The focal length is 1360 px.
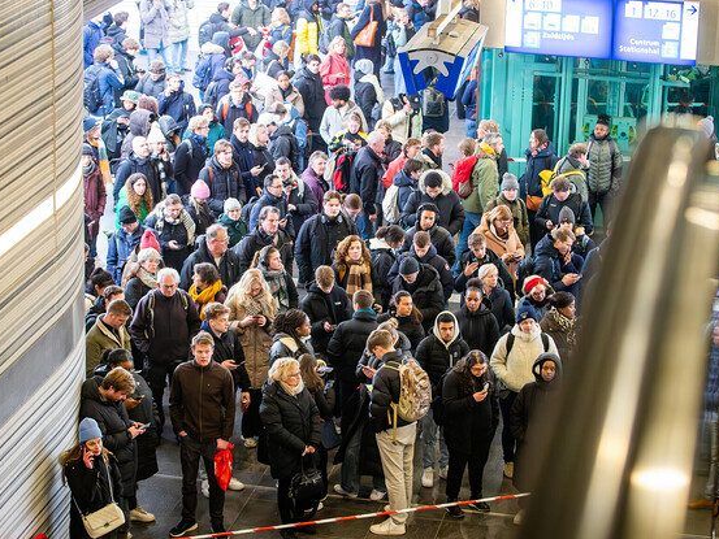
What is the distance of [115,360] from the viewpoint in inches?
412

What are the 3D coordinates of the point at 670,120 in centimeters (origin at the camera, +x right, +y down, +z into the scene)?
(66, -32, 290)

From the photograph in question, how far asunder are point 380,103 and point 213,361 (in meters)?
11.8

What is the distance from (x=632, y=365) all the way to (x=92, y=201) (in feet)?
48.4

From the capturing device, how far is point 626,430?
5.86 feet

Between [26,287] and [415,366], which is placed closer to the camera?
[26,287]

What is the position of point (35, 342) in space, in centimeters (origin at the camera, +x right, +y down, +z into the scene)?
(-215, 48, 902)

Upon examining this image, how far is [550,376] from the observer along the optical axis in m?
10.6

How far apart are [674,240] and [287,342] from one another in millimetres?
9287

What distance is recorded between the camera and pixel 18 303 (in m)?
8.69

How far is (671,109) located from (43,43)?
13.1 metres

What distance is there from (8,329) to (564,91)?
1329cm

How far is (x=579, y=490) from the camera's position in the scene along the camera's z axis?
1.70m

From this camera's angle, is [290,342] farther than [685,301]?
Yes

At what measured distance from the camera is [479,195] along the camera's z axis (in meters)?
16.7

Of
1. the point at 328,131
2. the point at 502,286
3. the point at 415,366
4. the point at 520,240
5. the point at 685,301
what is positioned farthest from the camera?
the point at 328,131

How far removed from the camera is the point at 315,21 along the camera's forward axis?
25217mm

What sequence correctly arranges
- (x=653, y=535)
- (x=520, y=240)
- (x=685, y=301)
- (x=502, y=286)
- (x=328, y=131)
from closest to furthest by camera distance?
(x=653, y=535) < (x=685, y=301) < (x=502, y=286) < (x=520, y=240) < (x=328, y=131)

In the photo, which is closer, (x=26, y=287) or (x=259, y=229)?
(x=26, y=287)

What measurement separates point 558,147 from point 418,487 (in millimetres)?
9710

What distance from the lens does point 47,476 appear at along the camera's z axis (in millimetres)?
9465

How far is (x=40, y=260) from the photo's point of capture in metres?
9.05

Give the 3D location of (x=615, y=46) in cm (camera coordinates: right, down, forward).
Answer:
(372, -325, 1978)
